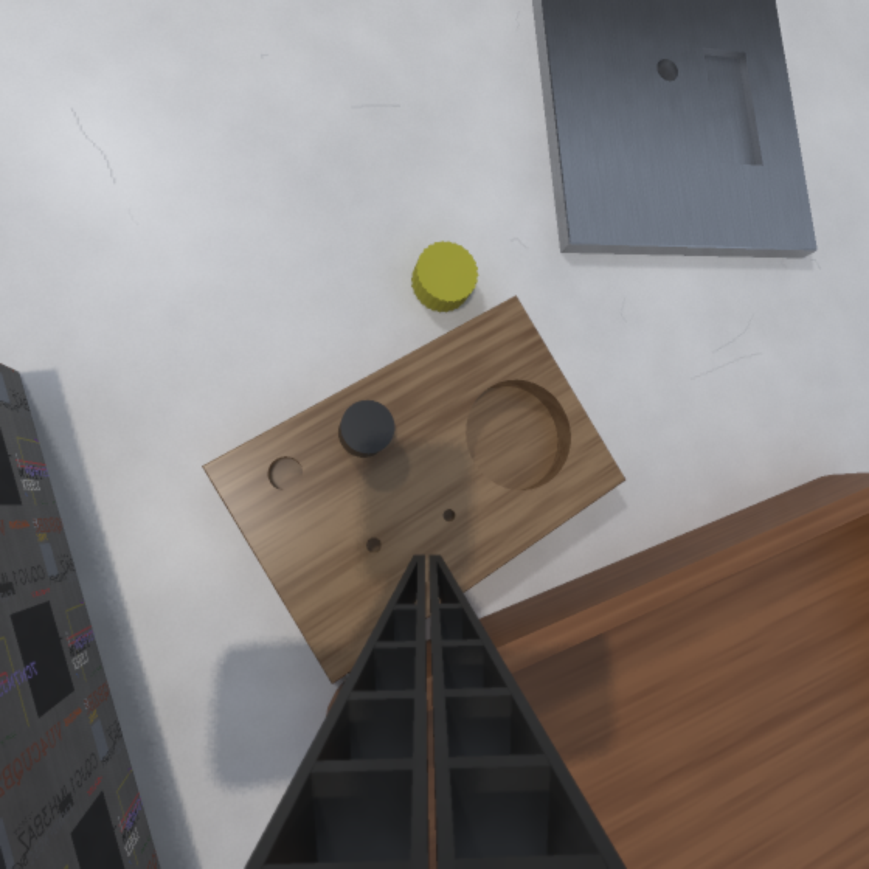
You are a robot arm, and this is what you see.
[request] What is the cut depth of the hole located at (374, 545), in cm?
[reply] About 0.4 centimetres
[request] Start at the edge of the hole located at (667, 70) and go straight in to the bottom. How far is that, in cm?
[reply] About 0.7 centimetres
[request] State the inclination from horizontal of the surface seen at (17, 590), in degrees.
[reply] About 90 degrees
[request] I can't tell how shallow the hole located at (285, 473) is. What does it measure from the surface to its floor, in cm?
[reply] About 0.6 centimetres
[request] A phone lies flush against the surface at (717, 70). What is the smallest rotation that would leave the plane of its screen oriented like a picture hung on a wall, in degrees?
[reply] About 90 degrees
